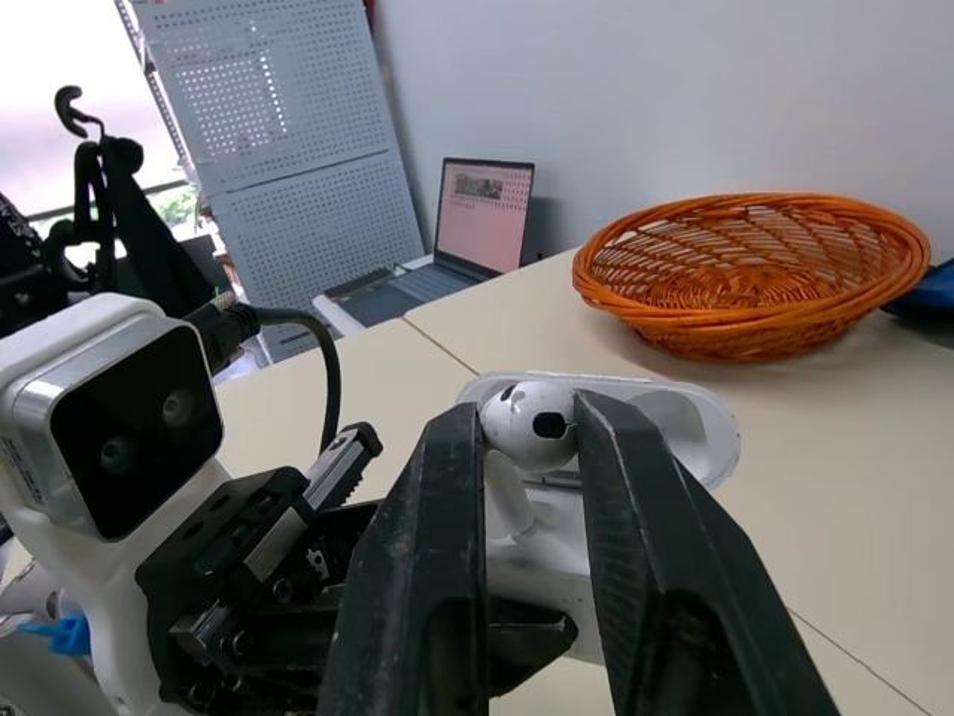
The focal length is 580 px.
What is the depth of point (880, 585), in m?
0.29
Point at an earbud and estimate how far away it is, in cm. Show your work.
Location: (528, 418)
Endpoints: (525, 382), (531, 471)
Apparent size = √((531 − 525)² + (471 − 382)²) = 89 px
Real size ≈ 1.5 cm
Distance = focal length × real size / apparent size = 580 × 1.5 / 89 = 9.8 cm
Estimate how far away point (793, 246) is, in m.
0.57
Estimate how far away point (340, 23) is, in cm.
128.3
